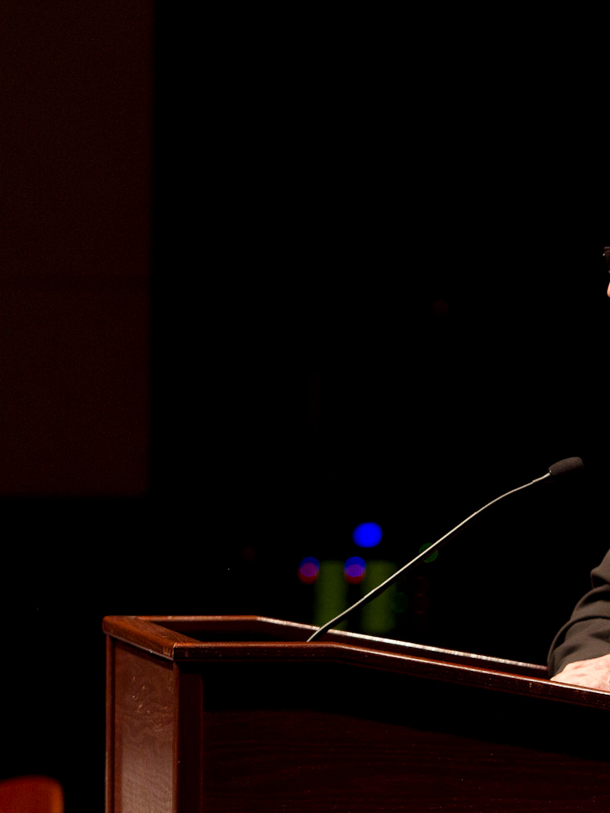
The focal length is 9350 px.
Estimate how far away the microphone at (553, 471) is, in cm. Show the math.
Edge pixels: (311, 634), (582, 459)
Physical span parallel to the image plane: about 31.5 cm
Apparent span = sqrt((582 - 311)^2 + (634 - 459)^2) = 323 px
Depth = focal length * physical span / apparent span = 9350 * 31.5 / 323 = 911.8 cm
